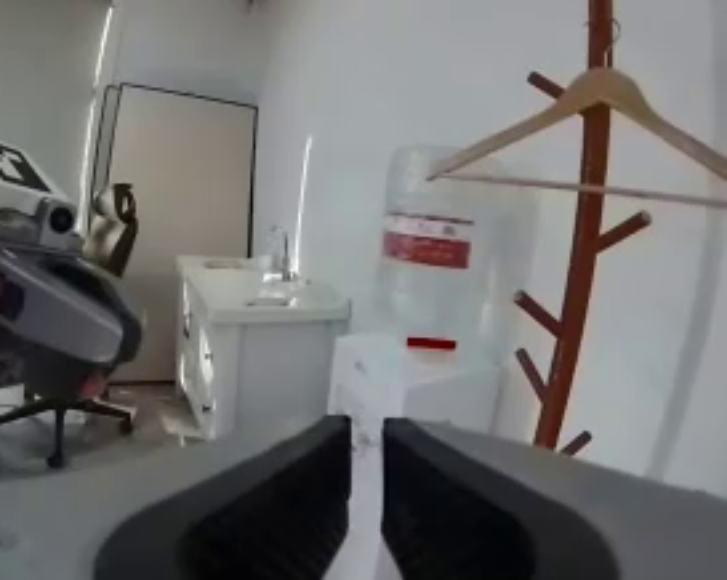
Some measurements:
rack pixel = (592, 224)
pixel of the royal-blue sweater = not in this picture
